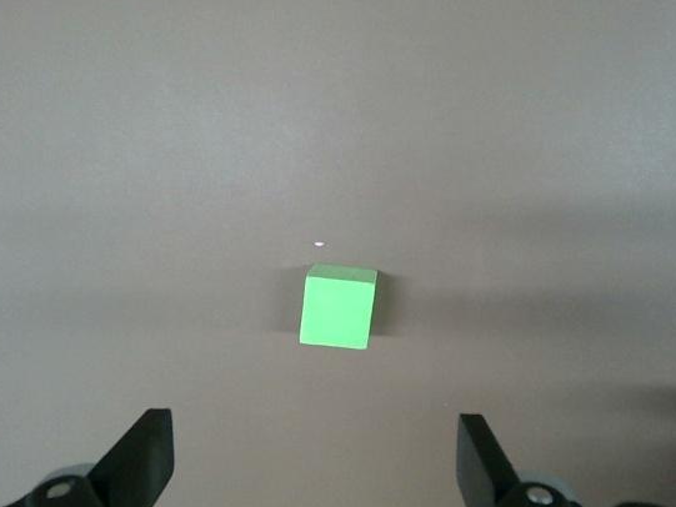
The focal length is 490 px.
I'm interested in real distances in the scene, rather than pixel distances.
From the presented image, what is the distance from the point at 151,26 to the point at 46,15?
10.4 cm

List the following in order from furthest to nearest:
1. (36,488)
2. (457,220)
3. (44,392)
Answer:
(44,392)
(457,220)
(36,488)

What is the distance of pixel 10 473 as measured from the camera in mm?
547

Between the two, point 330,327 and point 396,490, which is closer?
point 330,327

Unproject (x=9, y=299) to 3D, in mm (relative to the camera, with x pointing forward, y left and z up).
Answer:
(513, 347, -48)

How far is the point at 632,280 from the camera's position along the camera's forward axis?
441mm

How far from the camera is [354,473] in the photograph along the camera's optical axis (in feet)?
1.65

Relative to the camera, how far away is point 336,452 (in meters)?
0.50

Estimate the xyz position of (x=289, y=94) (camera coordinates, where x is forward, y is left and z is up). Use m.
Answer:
(0.449, 0.045, 0.147)

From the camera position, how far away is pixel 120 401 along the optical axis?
20.39 inches

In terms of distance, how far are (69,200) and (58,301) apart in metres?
0.11

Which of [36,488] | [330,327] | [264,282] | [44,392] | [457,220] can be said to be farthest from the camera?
[44,392]

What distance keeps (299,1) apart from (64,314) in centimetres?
39.1

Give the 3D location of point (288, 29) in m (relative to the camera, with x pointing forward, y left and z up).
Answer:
(0.440, 0.045, 0.204)

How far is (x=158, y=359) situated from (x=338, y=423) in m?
0.20

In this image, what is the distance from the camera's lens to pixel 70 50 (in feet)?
1.53

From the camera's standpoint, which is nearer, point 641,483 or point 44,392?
point 641,483

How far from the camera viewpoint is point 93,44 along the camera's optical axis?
462mm

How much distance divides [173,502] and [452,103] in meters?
0.51

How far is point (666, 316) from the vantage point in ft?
1.45

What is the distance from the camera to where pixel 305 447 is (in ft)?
1.65

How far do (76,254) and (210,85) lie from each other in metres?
0.22

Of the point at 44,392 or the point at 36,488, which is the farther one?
the point at 44,392
